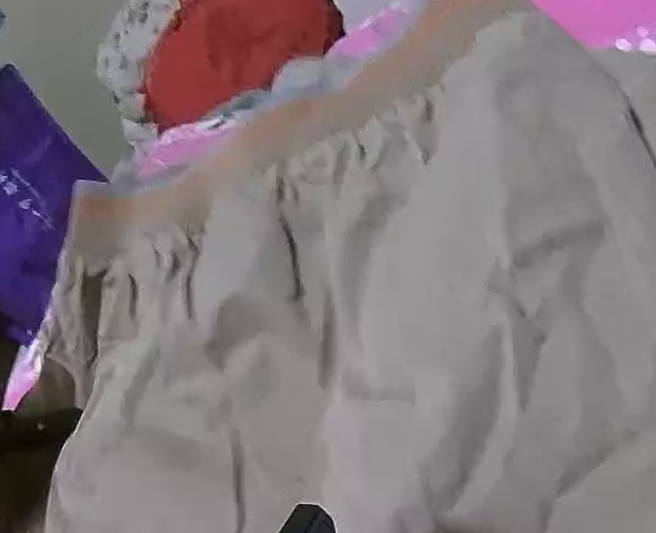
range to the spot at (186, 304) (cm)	28.4
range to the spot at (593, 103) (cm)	19.5
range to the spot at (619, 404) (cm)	13.7
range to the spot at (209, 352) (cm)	26.0
